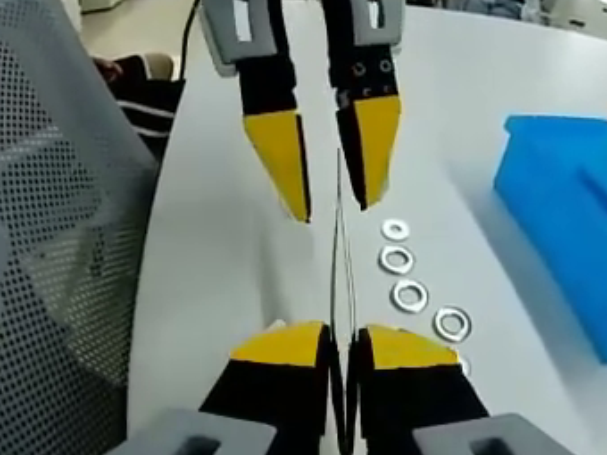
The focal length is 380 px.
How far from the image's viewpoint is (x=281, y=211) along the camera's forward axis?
8.65 inches

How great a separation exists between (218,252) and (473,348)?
13.5 centimetres

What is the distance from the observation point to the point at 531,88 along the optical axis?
37.2 cm

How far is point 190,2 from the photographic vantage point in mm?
3155

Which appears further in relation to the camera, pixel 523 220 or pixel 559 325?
pixel 523 220

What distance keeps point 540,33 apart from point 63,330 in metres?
0.871

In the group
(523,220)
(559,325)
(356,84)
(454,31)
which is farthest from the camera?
(454,31)

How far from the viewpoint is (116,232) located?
21.4 centimetres

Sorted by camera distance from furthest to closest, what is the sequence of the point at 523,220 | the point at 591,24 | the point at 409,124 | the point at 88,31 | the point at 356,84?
the point at 88,31, the point at 591,24, the point at 409,124, the point at 523,220, the point at 356,84

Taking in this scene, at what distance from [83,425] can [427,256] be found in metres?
0.196

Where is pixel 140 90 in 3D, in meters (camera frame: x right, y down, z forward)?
(-0.360, -0.277, 0.719)

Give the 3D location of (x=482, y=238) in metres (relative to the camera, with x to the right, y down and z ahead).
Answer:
(0.106, 0.010, 0.208)

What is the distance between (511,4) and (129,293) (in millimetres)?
2379

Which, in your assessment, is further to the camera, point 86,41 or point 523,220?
point 86,41

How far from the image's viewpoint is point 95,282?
18.4 cm

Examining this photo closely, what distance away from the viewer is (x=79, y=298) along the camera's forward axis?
6.62 inches

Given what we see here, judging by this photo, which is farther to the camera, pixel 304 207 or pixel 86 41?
pixel 86 41

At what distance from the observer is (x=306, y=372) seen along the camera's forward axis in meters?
0.086

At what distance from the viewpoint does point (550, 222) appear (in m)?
0.183

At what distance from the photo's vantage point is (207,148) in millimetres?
260

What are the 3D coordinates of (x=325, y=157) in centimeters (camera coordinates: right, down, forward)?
(1.5, -4.8, 25.8)

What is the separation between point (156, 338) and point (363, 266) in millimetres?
108

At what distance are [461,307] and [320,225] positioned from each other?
8.9 centimetres
